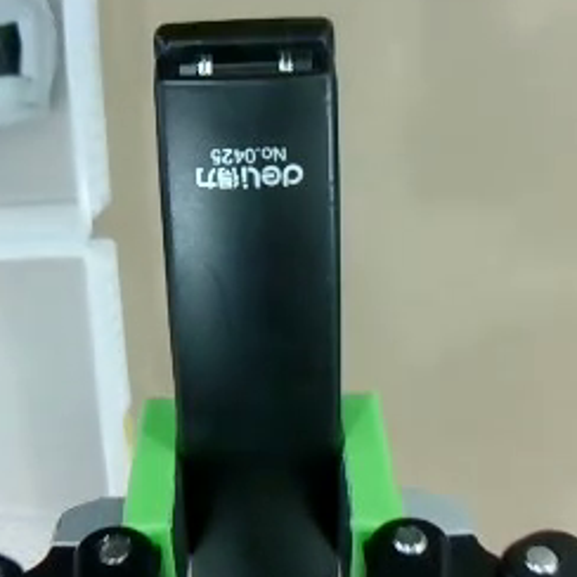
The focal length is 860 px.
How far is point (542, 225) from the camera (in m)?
0.470
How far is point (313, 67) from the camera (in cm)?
11.7
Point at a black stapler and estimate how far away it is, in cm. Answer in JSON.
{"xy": [244, 313], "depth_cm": 12.1}
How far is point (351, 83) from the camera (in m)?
0.472
